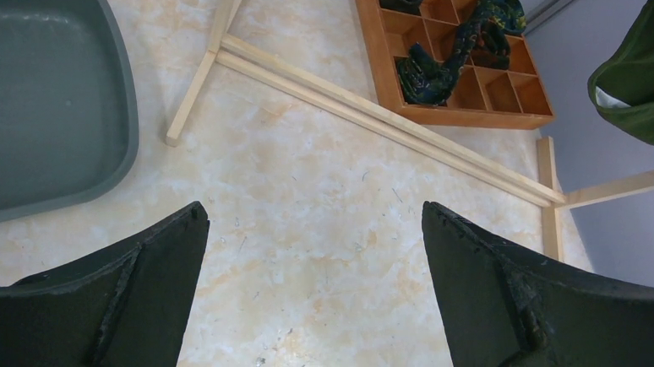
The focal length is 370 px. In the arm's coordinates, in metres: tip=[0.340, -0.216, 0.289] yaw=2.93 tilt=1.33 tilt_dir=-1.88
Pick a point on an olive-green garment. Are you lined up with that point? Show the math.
Olive-green garment: pixel (630, 76)
Where the gripper would land, going straight down: (214, 286)
Offset right in the picture ≈ 0.319 m
Offset up in the picture ≈ 0.172 m
Picture right, in the arm's axes = (cos(yaw), sin(yaw)) = (cos(2.93), sin(2.93)) = (-0.978, 0.210)
Picture up, in the arm's axes = (-sin(yaw), cos(yaw)) = (-0.210, -0.978)
Move = offset right · picture right + offset up · picture up = 0.319 · (-0.978, 0.210) + 0.172 · (-0.210, -0.978) = (-0.348, -0.101) m
Goal = tip + move = (0.340, -0.216) + (-0.348, -0.101) = (-0.008, -0.317) m
Length of the move = √((-0.348)² + (-0.101)²) = 0.362 m
Lined up (within 0.02 m)? 0.362 ≥ 0.02, so no
